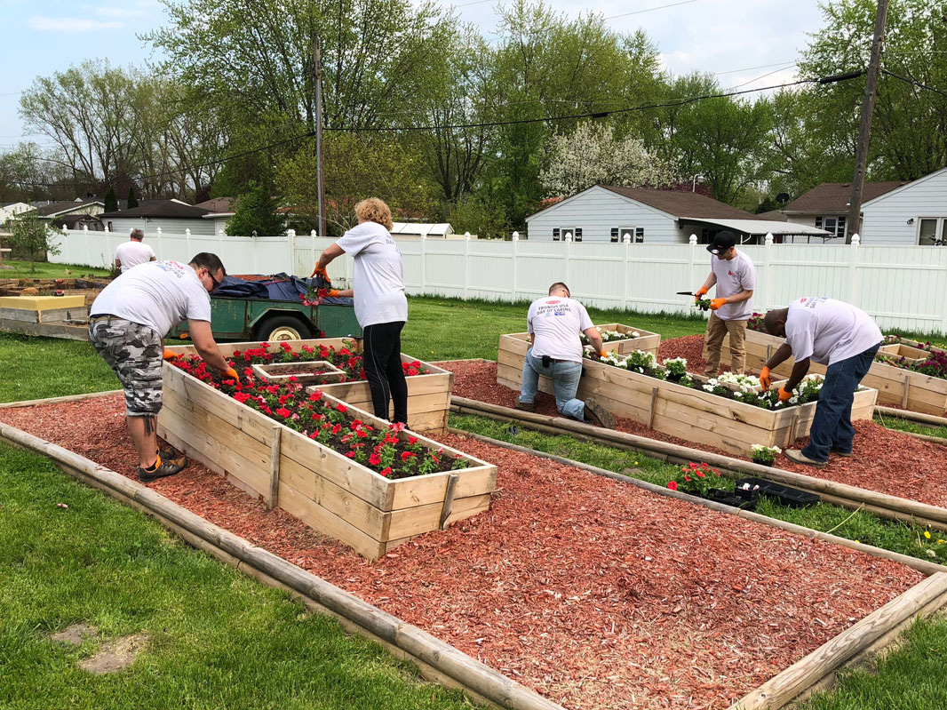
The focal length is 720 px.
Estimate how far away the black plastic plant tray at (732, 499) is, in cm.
495.7
